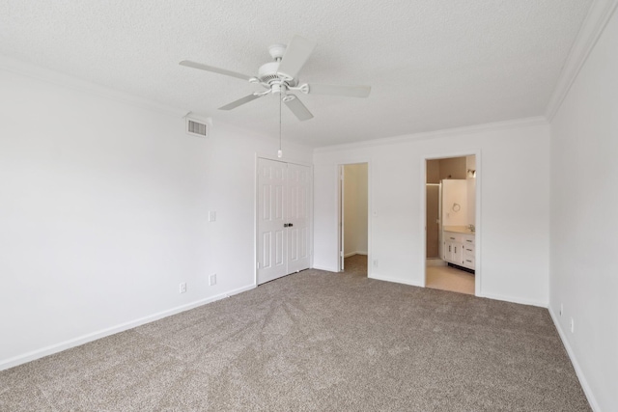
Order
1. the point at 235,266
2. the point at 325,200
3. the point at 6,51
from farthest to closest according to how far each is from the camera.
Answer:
the point at 325,200 > the point at 235,266 > the point at 6,51

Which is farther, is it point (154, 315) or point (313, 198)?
point (313, 198)

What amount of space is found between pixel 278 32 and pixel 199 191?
229 cm

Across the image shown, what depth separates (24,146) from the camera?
2.24m

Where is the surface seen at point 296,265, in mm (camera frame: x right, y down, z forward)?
(-219, 1089, 5145)

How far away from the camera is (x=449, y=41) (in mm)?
1856

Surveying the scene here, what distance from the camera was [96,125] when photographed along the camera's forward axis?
2.64 m

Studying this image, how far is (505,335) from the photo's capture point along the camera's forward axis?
107 inches

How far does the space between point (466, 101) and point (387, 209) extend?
6.83ft

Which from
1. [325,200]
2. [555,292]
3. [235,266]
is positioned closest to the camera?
[555,292]

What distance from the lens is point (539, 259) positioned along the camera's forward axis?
3.52 m

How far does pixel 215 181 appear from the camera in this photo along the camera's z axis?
3.72m

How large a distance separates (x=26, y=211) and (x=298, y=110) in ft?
7.62

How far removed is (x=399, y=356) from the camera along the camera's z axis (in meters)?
2.35

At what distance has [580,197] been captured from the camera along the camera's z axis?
83.6 inches

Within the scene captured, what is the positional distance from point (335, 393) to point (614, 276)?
1.74 meters

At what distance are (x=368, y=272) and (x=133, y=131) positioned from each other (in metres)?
3.94

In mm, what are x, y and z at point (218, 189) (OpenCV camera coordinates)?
(-1199, -218, 3758)

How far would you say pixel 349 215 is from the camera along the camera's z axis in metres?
6.93

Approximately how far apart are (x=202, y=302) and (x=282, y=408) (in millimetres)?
2146

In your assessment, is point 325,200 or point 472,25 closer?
point 472,25

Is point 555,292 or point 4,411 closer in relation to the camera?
point 4,411

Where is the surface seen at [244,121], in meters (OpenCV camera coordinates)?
(-0.84, -1.12, 3.72)
